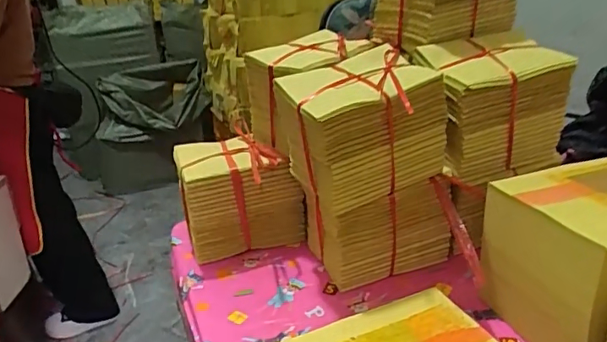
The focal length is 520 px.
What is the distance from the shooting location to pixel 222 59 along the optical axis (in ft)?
7.094

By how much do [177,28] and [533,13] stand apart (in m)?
1.972

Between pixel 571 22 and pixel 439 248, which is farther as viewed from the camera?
pixel 571 22

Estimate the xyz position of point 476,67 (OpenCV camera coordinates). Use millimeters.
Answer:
(203, -121, 605)

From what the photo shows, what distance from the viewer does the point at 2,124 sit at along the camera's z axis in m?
1.421

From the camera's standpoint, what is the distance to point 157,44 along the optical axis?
108.00 inches

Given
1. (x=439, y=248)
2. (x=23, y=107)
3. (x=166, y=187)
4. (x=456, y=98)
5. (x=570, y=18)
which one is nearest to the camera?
(x=456, y=98)

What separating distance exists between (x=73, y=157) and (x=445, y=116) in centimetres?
225.3

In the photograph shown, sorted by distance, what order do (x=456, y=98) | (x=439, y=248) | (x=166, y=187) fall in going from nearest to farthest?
(x=456, y=98) → (x=439, y=248) → (x=166, y=187)

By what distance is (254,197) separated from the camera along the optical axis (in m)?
0.712

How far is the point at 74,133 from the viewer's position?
2.473m

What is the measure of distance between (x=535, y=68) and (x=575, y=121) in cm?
34.6

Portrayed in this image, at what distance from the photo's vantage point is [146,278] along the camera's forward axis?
1875 millimetres

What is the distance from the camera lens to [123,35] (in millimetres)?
2515

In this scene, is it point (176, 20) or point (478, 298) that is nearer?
point (478, 298)

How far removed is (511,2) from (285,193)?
400mm

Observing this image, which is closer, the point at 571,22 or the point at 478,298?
the point at 478,298

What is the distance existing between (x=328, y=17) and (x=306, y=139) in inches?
32.31

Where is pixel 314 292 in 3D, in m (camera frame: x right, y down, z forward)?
(0.015, 0.155, 0.658)

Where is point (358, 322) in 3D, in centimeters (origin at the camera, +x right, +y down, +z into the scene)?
(5.7, 15.8, 53.5)

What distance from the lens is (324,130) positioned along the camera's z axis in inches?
21.14

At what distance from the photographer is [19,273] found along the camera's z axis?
145.4 centimetres

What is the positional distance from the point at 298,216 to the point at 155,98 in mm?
2066
